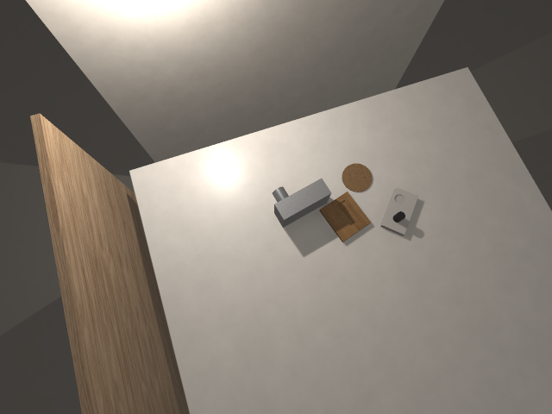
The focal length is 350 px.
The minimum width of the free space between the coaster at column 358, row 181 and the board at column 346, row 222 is 0.5 inches.
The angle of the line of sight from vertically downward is 16 deg.
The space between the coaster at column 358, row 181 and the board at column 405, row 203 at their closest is 2.8 inches.
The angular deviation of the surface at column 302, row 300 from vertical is 90 deg.
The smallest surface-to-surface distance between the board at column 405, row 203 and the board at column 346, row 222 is 1.2 inches.
